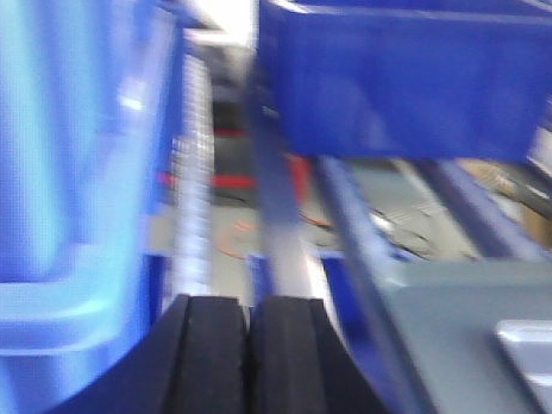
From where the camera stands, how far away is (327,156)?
696 mm

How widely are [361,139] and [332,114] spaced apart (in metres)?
0.04

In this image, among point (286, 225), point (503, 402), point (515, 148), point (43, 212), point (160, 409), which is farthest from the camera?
point (515, 148)

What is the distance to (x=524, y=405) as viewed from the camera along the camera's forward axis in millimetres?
365

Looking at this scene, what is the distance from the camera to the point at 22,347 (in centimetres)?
16.0

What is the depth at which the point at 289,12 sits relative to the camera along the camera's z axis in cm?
60.4

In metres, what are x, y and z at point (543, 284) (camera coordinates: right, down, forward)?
(0.214, 0.063, 0.491)

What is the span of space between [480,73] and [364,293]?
32.1cm

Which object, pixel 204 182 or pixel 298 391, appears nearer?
pixel 298 391

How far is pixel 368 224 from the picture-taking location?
1.874 feet

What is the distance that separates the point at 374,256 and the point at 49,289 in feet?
1.25

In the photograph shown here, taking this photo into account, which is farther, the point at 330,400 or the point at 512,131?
the point at 512,131

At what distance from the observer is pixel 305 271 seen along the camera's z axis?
47.3 centimetres

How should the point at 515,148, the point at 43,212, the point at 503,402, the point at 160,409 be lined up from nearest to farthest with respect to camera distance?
the point at 160,409, the point at 43,212, the point at 503,402, the point at 515,148

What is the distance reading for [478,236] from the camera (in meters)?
0.61

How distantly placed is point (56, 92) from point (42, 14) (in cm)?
2.4

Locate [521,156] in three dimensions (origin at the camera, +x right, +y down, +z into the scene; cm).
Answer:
(29.6, -6.1, 73.8)

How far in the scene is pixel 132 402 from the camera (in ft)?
0.25

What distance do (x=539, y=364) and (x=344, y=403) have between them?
1.184 feet

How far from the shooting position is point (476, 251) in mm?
612

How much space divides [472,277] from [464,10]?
0.45 meters

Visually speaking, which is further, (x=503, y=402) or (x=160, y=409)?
(x=503, y=402)

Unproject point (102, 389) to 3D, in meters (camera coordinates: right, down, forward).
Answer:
(-0.024, 0.025, 0.080)
